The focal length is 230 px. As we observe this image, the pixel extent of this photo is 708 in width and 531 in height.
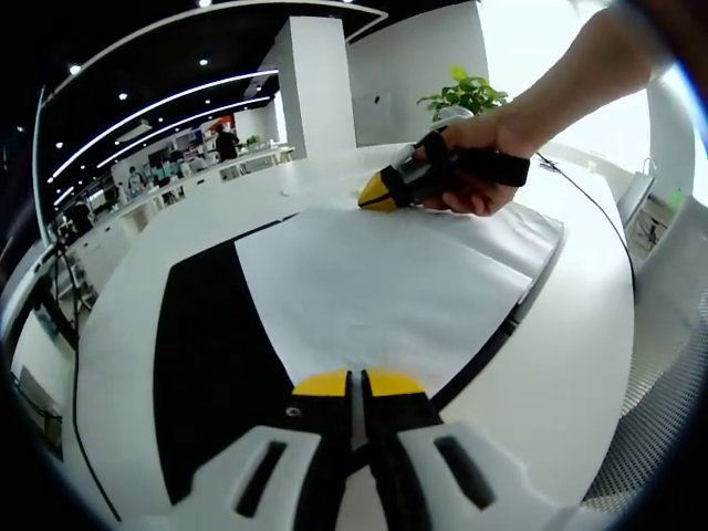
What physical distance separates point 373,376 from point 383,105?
3523 millimetres

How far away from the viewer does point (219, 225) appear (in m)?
0.368

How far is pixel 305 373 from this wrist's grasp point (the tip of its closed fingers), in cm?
3.4

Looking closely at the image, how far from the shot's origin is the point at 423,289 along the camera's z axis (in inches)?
6.61

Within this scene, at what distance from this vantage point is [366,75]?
105.80 inches

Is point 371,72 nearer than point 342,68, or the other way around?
point 342,68

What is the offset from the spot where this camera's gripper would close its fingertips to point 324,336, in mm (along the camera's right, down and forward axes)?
(-24, -12, 30)

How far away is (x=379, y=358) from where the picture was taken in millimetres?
127

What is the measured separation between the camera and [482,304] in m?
0.146

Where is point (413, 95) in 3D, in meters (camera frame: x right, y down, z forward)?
(0.721, -2.171, 2.345)

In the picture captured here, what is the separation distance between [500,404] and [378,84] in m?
3.703

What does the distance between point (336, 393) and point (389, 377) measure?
0.029 m

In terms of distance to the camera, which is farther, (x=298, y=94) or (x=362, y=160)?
(x=298, y=94)

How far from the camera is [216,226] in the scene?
0.367 m

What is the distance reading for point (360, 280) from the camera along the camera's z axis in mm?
188

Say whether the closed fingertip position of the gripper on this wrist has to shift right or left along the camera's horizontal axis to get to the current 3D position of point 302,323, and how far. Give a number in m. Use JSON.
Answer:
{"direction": "left", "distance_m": 0.042}

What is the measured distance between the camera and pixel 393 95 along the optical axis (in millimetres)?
2562

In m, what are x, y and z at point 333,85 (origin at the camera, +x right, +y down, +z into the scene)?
(-0.292, -2.241, 2.268)

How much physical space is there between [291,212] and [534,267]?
336mm

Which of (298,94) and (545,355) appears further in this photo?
(298,94)

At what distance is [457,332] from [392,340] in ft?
0.138

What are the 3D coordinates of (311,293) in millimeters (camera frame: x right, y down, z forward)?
(-36, 23, 183)

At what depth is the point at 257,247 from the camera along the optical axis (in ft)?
0.877

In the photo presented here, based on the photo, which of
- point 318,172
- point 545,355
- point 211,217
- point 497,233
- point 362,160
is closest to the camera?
point 545,355

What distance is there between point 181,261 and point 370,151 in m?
0.898

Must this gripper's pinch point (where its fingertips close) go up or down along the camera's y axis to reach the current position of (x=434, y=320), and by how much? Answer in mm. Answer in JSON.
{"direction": "up", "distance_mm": 22}

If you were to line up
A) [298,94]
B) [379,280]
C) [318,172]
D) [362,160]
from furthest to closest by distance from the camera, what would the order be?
[298,94] → [362,160] → [318,172] → [379,280]
